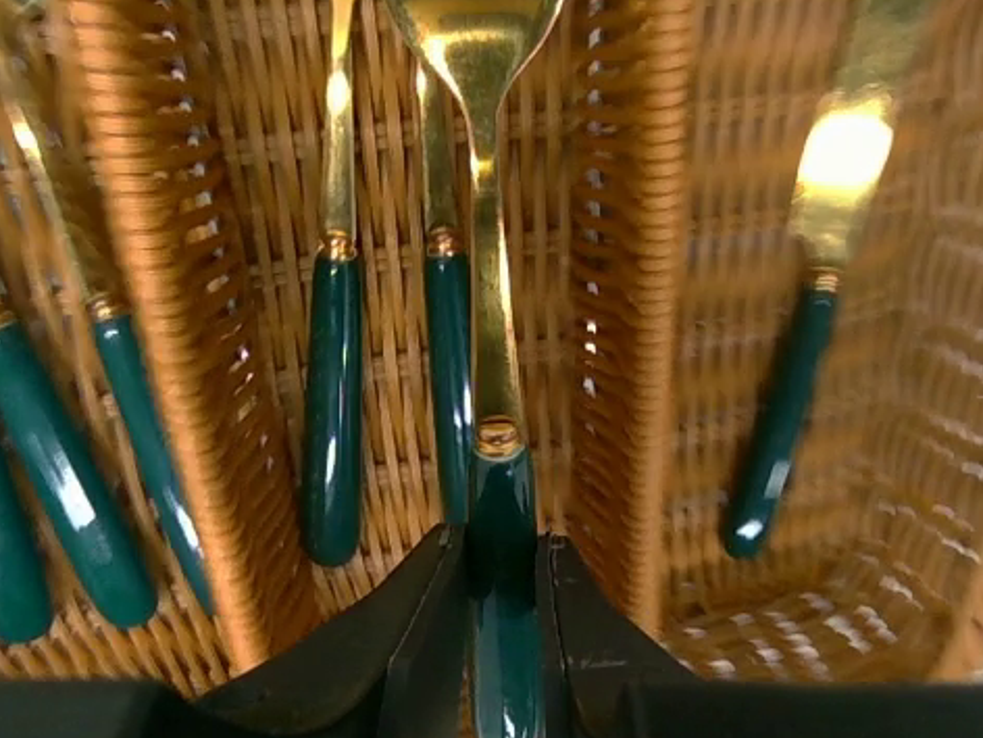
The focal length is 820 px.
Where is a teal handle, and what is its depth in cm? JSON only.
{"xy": [78, 501], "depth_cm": 18.8}
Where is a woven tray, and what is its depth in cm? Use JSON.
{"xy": [661, 113], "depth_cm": 13.6}
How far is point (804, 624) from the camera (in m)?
0.253
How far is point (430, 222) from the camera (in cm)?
18.1
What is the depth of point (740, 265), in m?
0.207
